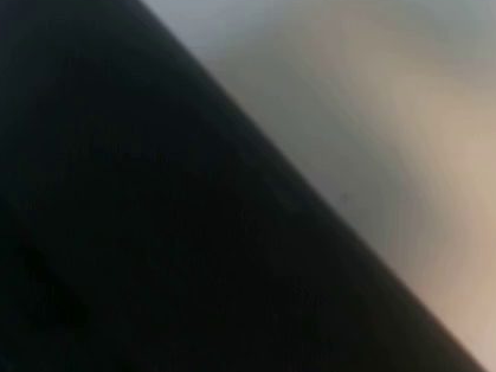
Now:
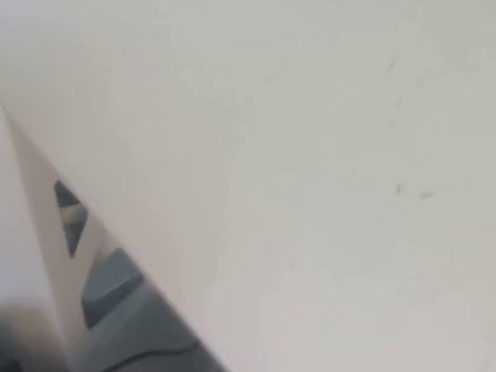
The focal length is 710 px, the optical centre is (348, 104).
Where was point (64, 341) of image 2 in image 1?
out of view
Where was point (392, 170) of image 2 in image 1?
out of view
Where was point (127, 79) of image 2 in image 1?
out of view
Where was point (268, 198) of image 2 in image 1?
out of view
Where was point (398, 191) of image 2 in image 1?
out of view
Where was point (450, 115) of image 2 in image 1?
out of view
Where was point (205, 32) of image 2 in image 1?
out of view
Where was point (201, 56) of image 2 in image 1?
out of view
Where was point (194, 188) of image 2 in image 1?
out of view
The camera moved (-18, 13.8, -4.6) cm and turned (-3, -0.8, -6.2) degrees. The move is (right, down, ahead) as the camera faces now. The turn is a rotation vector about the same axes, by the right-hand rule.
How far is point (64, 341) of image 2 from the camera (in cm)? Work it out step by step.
Match in image 1: out of view, so can't triangulate
Depth by eye ≈ 45.0 cm
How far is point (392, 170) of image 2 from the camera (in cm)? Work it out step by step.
Match in image 1: out of view, so can't triangulate
Depth by eye ≈ 29.6 cm
